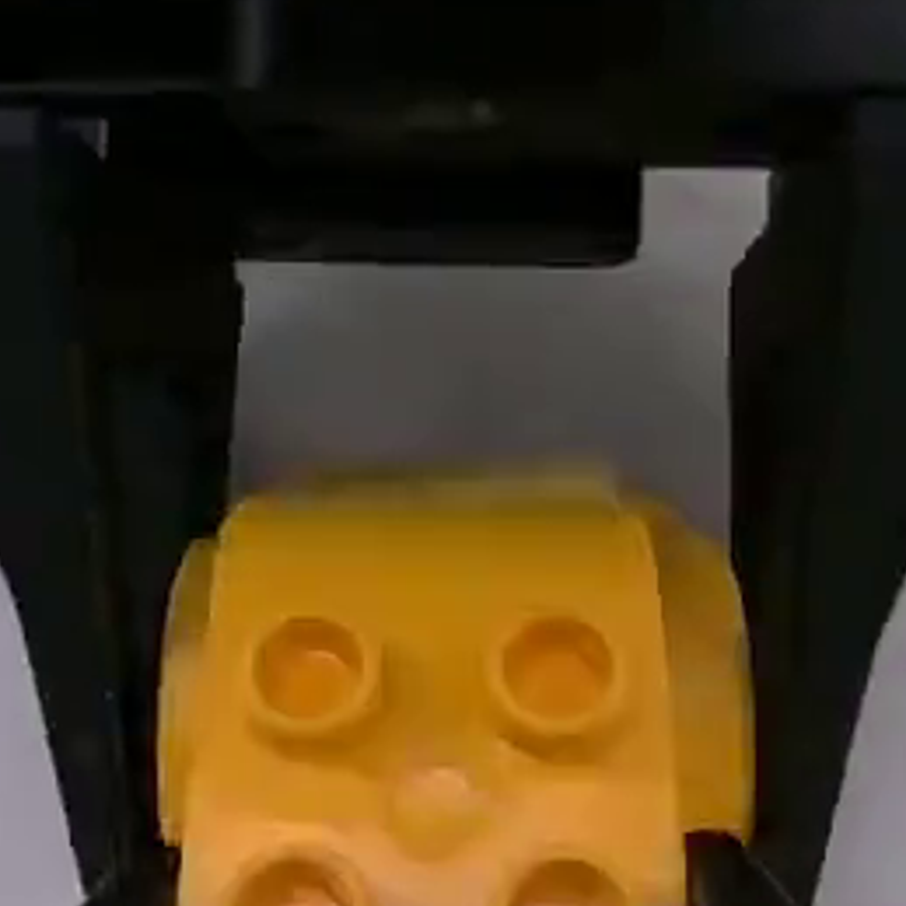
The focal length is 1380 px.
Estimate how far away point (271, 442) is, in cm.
18.2
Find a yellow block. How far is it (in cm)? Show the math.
Pixel: (453, 697)
Endpoints: (185, 854), (685, 861)
Apparent size = √((685 − 185)² + (861 − 854)²) = 500 px
Actual size ≈ 3.3 cm
Distance from the camera = focal length × actual size ÷ apparent size = 1380 × 3.3 ÷ 500 = 9.1 cm
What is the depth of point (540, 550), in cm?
10.3
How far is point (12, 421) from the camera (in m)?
0.118
